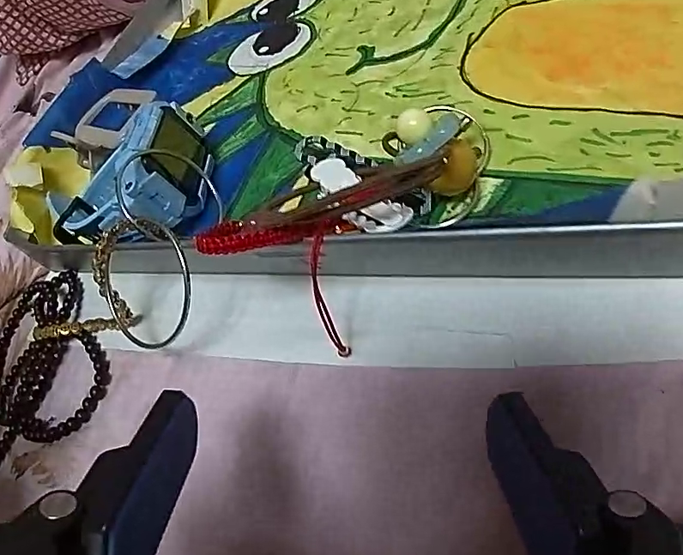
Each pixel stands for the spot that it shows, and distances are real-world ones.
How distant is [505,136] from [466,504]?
0.380 feet

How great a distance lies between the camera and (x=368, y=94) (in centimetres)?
20.7

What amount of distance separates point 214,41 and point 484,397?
269 mm

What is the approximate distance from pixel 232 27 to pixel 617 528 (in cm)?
32.1

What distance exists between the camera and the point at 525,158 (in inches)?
6.21

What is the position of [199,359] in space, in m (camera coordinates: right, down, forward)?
(-0.049, 0.029, 0.178)

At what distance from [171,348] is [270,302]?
4.3 centimetres

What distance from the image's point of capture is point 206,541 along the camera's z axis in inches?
5.49

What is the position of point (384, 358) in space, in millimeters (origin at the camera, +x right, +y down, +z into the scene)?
(12, 23, 149)

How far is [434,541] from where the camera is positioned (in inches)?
4.55

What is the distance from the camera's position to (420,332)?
0.488 feet

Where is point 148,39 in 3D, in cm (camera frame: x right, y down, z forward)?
(-12.9, -15.8, 30.9)

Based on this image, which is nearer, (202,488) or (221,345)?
(202,488)

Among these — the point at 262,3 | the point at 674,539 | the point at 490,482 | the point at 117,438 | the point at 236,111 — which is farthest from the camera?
the point at 262,3

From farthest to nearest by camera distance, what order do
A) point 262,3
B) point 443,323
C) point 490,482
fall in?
1. point 262,3
2. point 443,323
3. point 490,482

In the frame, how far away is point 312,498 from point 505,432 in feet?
0.202

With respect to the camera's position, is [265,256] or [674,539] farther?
[265,256]

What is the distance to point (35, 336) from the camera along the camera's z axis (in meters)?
0.211

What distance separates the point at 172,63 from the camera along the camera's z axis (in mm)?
306

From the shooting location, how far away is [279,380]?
160 mm

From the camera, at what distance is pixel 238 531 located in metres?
0.138
